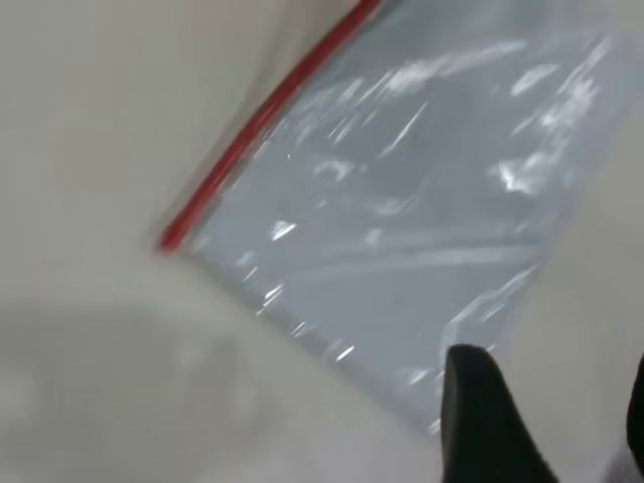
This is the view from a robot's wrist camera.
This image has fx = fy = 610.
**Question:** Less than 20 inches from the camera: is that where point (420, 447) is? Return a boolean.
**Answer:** True

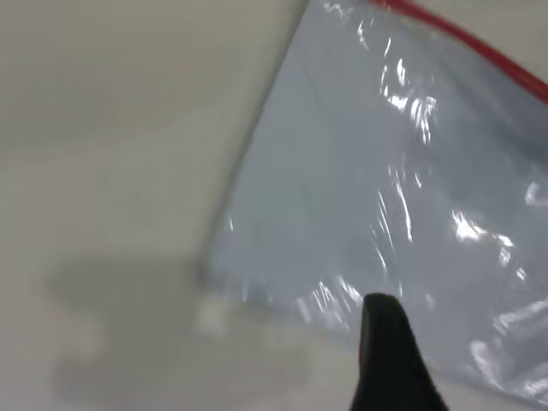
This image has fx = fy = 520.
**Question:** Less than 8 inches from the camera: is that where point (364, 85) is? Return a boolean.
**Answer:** False

